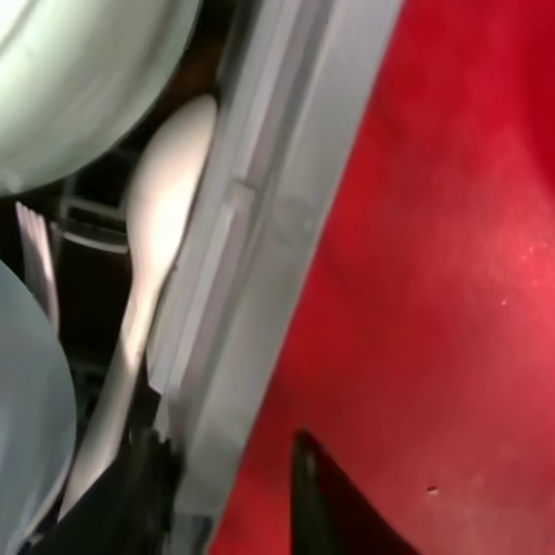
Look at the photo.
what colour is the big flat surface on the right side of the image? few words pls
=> Red, slightly shiny
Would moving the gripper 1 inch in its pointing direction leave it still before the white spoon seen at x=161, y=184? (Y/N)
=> Y
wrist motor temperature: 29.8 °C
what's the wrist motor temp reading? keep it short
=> 29.8 °C
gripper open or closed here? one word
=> Open
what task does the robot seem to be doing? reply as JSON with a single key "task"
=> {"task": "handling dishes or utensils in a rack"}
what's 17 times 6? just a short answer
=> 102
